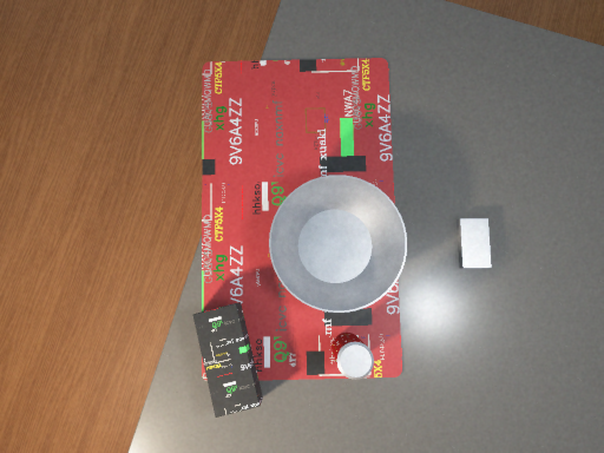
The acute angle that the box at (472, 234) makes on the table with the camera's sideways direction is 89 degrees.
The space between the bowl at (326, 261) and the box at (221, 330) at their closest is 82 mm.
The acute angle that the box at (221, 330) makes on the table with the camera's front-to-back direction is 13 degrees.
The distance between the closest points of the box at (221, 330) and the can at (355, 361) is 132 mm.
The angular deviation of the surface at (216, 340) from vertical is 90 degrees.
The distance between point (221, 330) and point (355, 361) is 224 mm.
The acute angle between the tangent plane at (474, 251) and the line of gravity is 90 degrees.
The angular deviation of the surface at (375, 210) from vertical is 33 degrees.
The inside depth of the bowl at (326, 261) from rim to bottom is 71 mm.
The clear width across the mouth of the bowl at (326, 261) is 216 mm.
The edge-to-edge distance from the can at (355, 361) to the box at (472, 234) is 214 mm.
